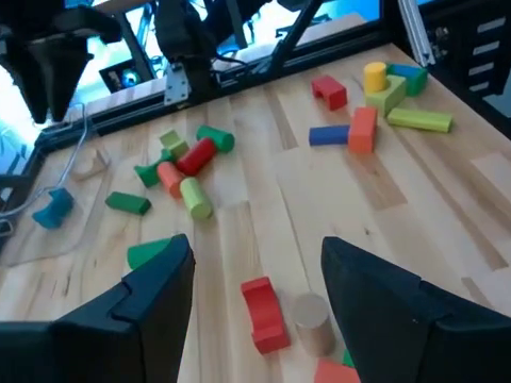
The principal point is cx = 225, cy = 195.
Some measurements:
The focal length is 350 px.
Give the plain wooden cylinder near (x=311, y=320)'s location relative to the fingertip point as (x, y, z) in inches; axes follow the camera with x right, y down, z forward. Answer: (2.2, 3.1, 6.2)
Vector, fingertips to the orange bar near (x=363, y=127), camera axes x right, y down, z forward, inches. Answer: (6.6, -4.2, 13.3)
